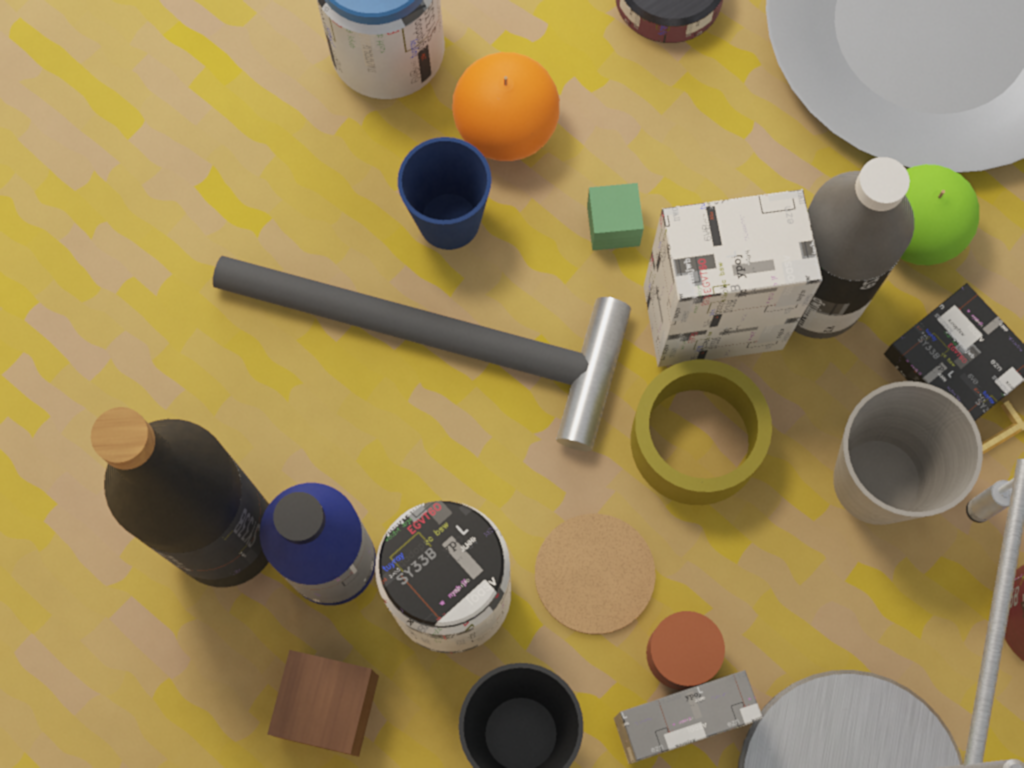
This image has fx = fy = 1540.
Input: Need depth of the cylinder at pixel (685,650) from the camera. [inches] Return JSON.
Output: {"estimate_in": 40.7}
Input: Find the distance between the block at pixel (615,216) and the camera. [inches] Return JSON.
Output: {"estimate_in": 44.2}
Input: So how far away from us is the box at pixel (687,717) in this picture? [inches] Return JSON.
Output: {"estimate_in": 39.0}
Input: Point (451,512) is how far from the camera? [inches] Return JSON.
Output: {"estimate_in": 37.7}
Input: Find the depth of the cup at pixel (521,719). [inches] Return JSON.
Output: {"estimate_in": 41.6}
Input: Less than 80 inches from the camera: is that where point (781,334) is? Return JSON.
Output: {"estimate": true}
